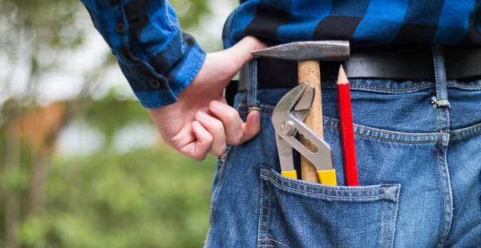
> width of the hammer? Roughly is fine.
101 mm
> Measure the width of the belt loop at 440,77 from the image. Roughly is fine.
10 mm
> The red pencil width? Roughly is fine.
13 mm
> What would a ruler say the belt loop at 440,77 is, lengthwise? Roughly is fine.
66 mm
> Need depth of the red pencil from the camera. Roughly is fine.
714 mm
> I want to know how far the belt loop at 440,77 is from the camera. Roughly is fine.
728 mm
